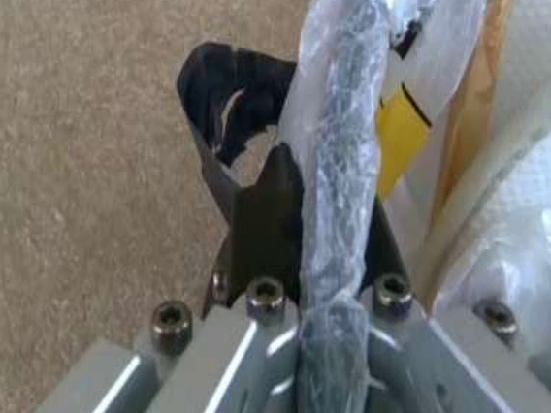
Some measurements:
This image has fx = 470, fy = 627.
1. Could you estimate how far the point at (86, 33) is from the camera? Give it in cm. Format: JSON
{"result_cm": 41.3}
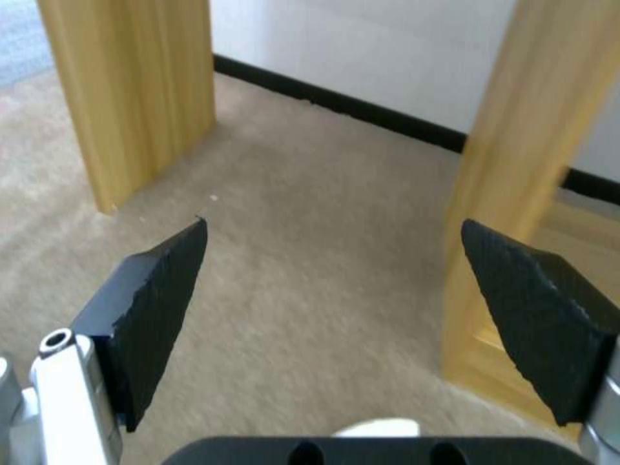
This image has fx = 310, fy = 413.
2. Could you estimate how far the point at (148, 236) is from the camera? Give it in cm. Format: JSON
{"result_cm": 63.1}
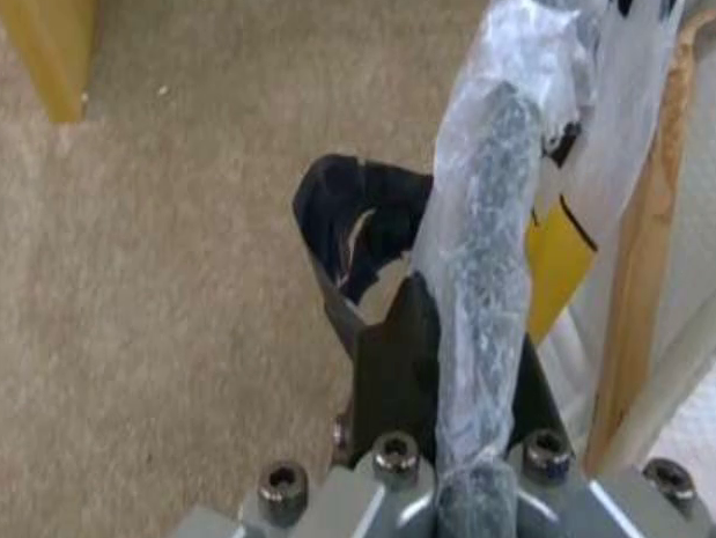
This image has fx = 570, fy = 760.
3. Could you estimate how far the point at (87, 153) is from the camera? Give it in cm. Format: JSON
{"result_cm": 53.1}
